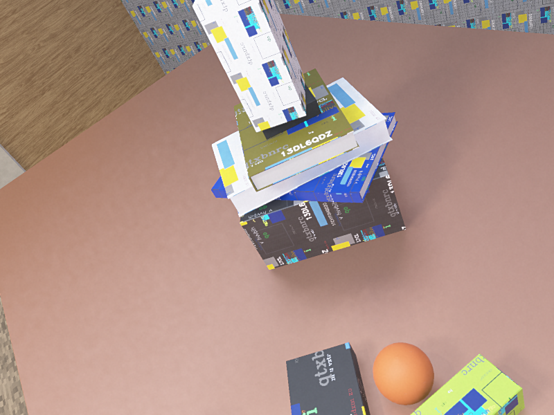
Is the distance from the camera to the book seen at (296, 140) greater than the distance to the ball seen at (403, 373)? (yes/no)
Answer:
Yes
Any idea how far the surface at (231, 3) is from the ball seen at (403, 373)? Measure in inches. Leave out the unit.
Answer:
15.2
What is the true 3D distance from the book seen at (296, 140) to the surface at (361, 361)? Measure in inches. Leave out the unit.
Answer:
10.2
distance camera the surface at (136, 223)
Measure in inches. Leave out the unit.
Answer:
34.7
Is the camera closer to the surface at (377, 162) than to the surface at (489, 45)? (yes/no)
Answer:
Yes
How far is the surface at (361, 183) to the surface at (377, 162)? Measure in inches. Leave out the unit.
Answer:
2.0
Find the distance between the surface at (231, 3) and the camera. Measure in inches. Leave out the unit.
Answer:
18.0
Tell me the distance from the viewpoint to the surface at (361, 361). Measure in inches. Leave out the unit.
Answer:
19.9
